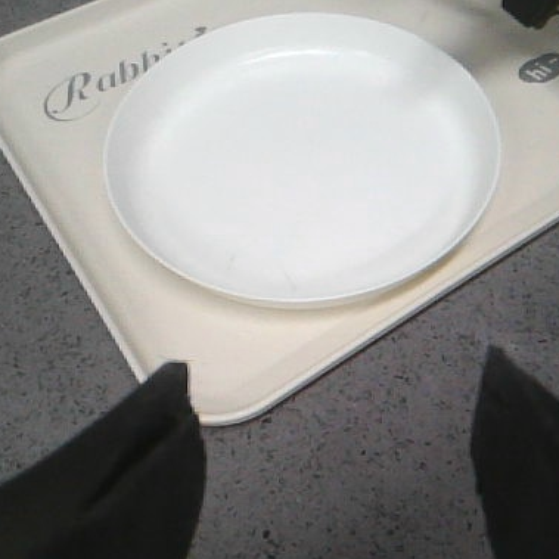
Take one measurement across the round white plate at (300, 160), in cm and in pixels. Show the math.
Physical size ≈ 18.1 cm
Edge pixels: (105, 159), (499, 159)
Apparent size = 499 − 105 = 394 px
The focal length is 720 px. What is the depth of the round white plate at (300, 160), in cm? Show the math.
Distance from the camera = focal length × physical size / apparent size = 720 × 18.1 / 394 = 33.1 cm
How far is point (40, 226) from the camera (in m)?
0.34
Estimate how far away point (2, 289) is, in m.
0.32
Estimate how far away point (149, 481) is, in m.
0.09
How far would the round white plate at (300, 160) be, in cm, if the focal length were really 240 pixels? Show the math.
Distance from the camera = focal length × physical size / apparent size = 240 × 18.1 / 394 = 11.0 cm
